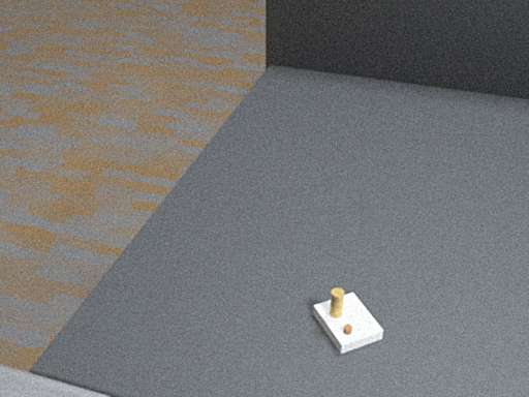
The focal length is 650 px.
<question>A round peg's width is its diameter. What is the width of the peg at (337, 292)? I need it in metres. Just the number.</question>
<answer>0.017</answer>
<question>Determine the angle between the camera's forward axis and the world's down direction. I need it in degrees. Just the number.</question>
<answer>55</answer>
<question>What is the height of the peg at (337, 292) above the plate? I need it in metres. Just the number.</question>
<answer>0.039</answer>
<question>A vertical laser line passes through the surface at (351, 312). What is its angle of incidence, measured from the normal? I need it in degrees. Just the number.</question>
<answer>0</answer>
